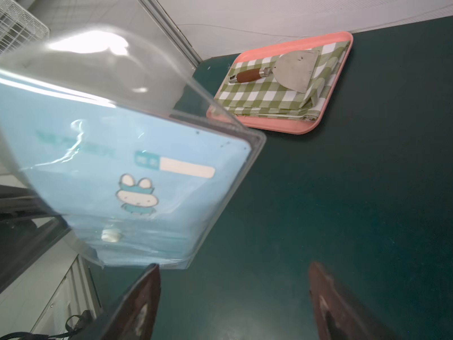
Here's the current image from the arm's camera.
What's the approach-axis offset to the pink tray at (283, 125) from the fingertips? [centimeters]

30.3 cm from the fingertips.

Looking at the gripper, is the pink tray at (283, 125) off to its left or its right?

Pretty sure it's right.

